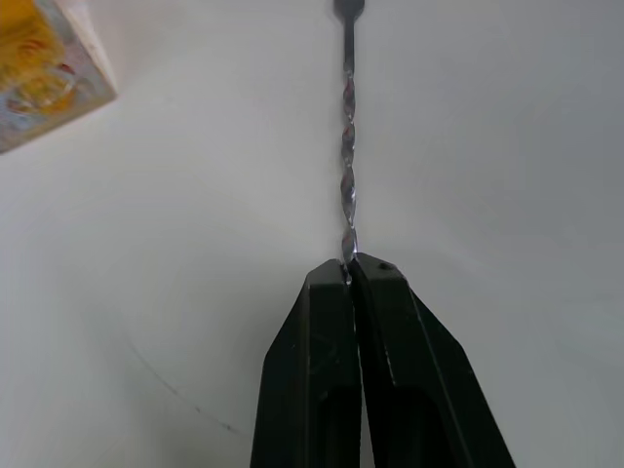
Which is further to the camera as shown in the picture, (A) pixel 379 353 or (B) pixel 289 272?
(B) pixel 289 272

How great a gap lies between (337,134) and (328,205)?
2.9cm

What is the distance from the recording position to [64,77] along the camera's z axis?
142 mm

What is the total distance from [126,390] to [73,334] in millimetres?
25

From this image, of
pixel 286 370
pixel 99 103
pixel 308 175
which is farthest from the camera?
pixel 99 103

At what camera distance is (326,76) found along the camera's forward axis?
0.146 meters

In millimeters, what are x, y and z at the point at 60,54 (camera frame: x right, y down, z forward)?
(-91, -65, 138)

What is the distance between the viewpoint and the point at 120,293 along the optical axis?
0.115 meters

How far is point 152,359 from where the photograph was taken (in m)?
0.104

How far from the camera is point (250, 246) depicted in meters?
0.115

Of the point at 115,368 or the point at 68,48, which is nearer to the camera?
the point at 115,368

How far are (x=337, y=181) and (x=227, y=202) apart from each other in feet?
0.119

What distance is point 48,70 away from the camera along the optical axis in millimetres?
137

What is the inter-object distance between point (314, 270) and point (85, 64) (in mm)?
130

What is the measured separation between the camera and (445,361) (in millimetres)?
63

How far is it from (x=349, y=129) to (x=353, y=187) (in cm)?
2.4

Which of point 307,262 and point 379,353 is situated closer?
point 379,353

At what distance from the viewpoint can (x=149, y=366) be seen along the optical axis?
103mm

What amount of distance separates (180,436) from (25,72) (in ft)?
0.435

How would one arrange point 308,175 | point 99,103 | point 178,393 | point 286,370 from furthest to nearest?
point 99,103 > point 308,175 > point 178,393 > point 286,370

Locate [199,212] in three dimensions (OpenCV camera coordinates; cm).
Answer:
(-3.6, -0.7, 12.5)

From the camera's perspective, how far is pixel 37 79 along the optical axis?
0.447ft

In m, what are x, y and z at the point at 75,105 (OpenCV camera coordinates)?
(-0.093, -0.050, 0.150)
